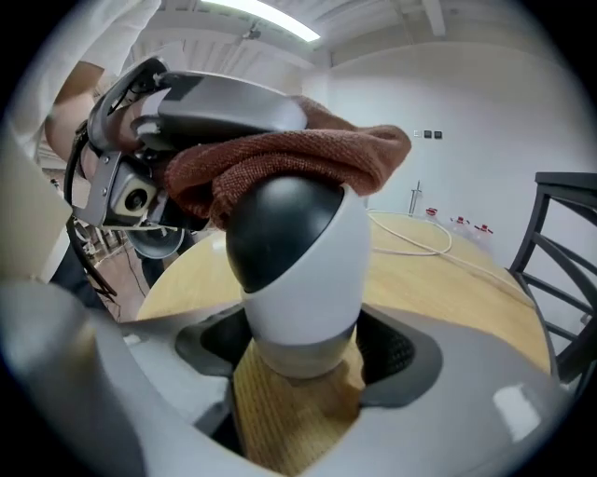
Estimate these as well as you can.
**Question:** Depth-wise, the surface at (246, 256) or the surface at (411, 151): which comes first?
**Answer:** the surface at (246, 256)

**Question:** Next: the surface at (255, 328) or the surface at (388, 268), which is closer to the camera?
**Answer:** the surface at (255, 328)

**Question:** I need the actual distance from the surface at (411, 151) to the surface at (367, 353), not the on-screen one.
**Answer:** 1906 mm

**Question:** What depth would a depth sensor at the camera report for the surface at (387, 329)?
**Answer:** 63 mm

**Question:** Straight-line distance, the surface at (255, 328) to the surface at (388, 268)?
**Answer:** 164 mm

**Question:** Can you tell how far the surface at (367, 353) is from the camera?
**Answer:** 79 mm

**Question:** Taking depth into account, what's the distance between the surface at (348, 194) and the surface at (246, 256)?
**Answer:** 57 mm

